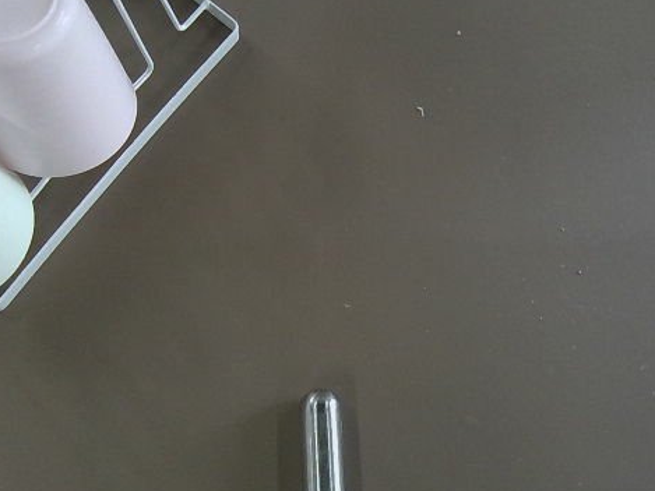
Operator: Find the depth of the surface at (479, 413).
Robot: 405 mm
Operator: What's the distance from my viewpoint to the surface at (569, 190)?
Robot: 433 mm
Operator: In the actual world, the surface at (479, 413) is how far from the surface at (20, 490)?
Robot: 272 mm
